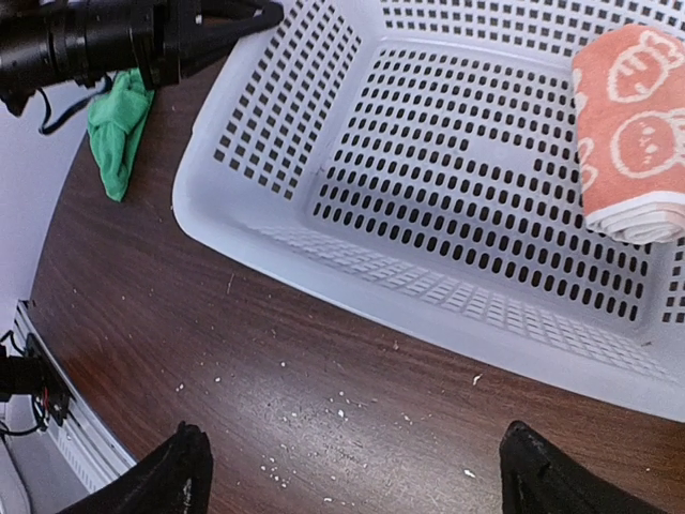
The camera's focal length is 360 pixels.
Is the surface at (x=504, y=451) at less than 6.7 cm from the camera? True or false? False.
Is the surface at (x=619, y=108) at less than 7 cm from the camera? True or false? False.
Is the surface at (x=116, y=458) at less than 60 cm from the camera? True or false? True.
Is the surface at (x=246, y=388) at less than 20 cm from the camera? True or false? False.
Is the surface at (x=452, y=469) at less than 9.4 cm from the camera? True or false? False.
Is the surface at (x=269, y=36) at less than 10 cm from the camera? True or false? False.
